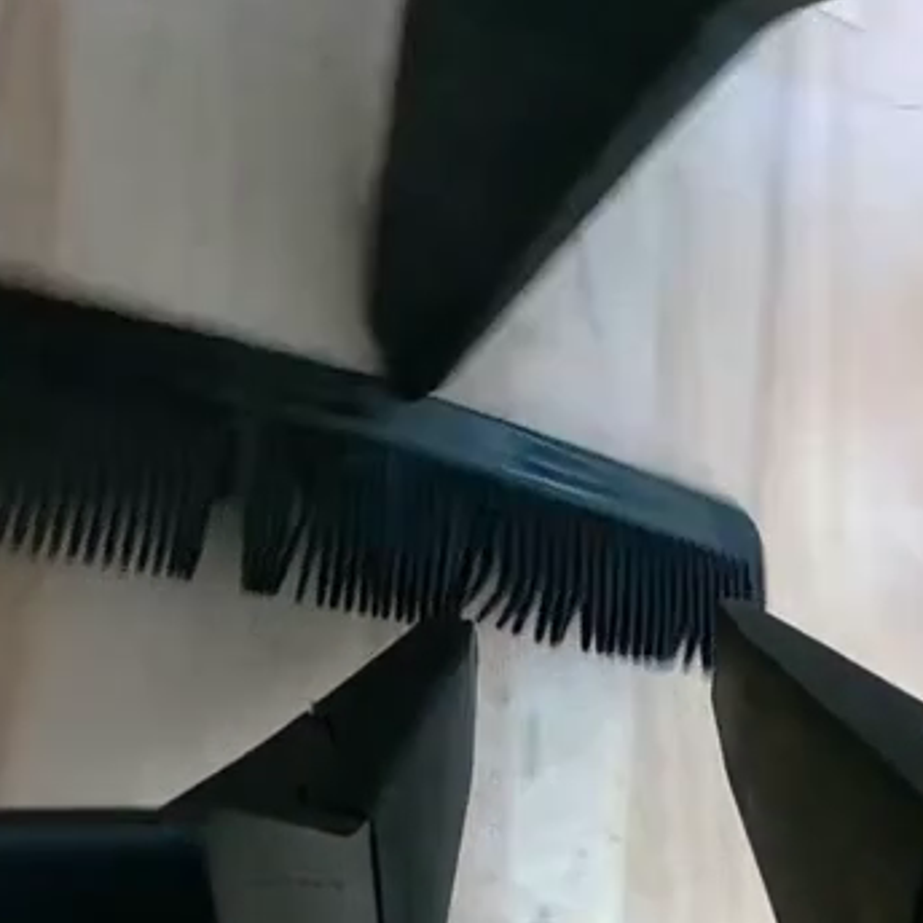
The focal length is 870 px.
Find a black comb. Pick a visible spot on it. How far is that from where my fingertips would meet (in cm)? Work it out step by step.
Where the fingertips would meet: pixel (589, 633), depth ≈ 11.0 cm
Black comb: pixel (63, 422), depth ≈ 9.4 cm
Ahead = object depth - fingertip depth = 9.4 - 11.0 = -1.6 cm
Right of the fingertips ≈ -5.9 cm
Down from the fingertips ≈ -2.5 cm
Straight-line distance = √(ahead² + right² + down²) = √((-1.6)² + (-5.9)² + (-2.5)²) = 6.6 cm
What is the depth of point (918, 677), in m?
0.177
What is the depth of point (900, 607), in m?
0.175
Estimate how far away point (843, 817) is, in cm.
7.2
